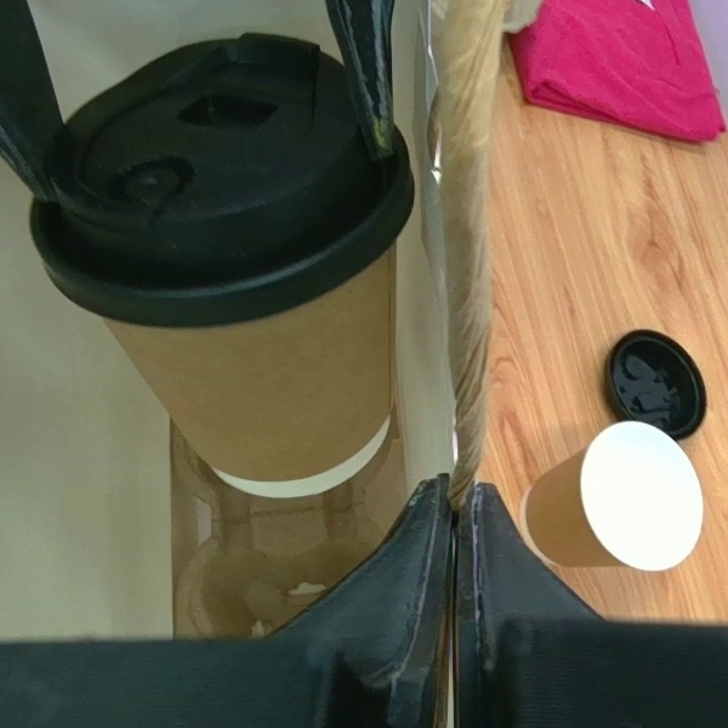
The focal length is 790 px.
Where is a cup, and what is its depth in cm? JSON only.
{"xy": [615, 502], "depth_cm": 44.8}
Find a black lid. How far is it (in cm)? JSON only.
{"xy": [227, 209], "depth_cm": 15.6}
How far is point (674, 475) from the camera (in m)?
0.475
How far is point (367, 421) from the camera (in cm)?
23.3
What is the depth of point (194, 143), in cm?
17.1
